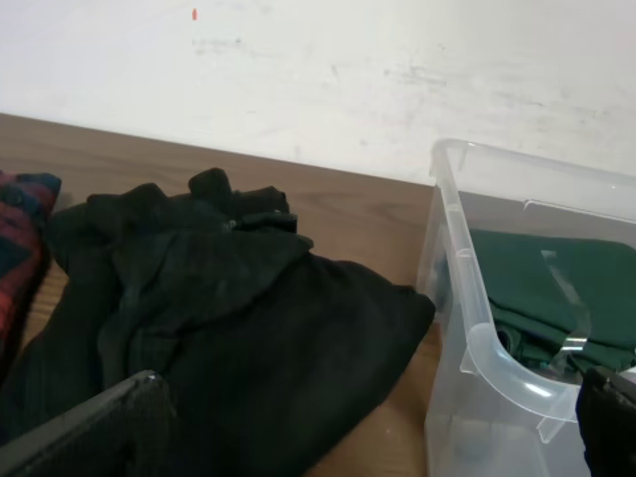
- Would it be wrong to say the part of the green garment near 622,284 is in the right half of the picture?
(A) yes (B) no
- B
- To set a sponge in the opposite half of the image from the part of the green garment near 622,284, should the robot put it in the right or left half?
(A) left (B) right
- A
- If one sentence says the container near 501,418 is not left of centre and another says the container near 501,418 is not right of centre, which sentence is wrong, the second or the first?
(A) the second (B) the first
- A
